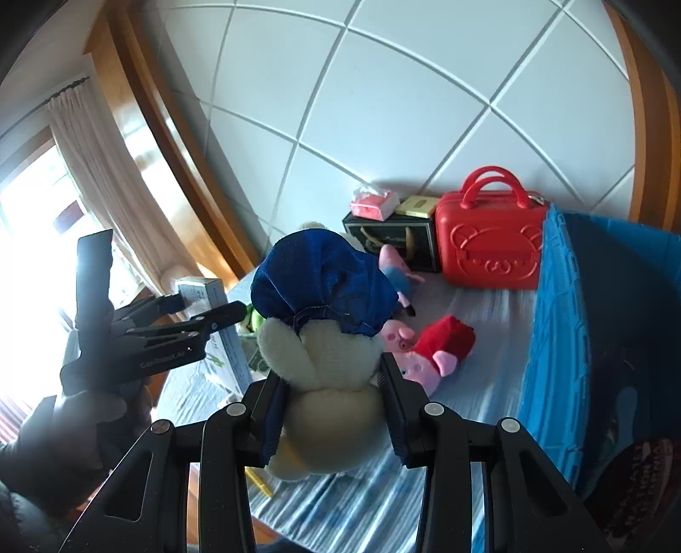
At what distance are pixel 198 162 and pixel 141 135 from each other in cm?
36.4

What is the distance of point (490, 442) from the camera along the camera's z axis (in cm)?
5.9

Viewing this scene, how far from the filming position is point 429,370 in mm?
449

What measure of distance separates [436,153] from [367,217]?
273 mm

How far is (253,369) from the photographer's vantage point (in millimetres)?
513

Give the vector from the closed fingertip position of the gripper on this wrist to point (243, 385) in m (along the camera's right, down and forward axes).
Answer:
(-0.090, 0.054, 0.101)

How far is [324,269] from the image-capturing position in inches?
3.78

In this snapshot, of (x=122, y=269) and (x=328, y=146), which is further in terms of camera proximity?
(x=122, y=269)

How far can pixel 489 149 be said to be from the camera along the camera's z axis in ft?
1.744

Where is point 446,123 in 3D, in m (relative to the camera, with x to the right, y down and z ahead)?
(0.287, -0.438, 0.539)

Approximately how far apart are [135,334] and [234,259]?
111.0cm

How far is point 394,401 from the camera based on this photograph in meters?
0.081

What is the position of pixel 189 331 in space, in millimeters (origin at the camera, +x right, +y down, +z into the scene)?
(-108, 29, 170)

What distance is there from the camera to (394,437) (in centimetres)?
7.5

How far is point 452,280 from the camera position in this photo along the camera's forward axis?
634 mm

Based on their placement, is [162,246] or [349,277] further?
[162,246]

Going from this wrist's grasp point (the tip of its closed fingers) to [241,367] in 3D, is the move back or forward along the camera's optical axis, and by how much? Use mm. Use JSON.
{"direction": "forward", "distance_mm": 98}

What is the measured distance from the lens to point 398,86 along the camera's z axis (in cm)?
51.6

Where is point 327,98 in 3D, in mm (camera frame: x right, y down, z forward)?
(-24, -561, 615)

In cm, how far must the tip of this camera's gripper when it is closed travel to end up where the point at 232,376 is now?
14.6

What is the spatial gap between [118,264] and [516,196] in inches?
94.58

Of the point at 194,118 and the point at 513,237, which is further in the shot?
the point at 194,118

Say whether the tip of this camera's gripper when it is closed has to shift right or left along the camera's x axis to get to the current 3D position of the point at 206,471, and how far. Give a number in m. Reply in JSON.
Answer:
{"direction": "left", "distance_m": 0.032}

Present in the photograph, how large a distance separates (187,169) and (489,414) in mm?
1275

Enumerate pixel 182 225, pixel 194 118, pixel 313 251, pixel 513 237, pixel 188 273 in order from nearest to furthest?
1. pixel 313 251
2. pixel 513 237
3. pixel 194 118
4. pixel 182 225
5. pixel 188 273

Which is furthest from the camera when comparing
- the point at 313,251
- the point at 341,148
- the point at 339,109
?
the point at 341,148

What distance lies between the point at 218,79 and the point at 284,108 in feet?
1.054
